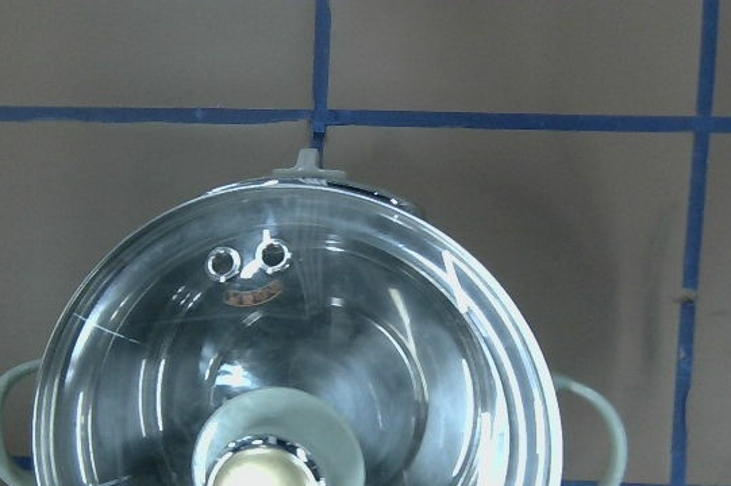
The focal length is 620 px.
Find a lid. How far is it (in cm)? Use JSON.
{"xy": [287, 338], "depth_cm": 35.2}
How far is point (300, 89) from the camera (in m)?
0.399
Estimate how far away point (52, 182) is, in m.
0.413
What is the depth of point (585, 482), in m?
0.415
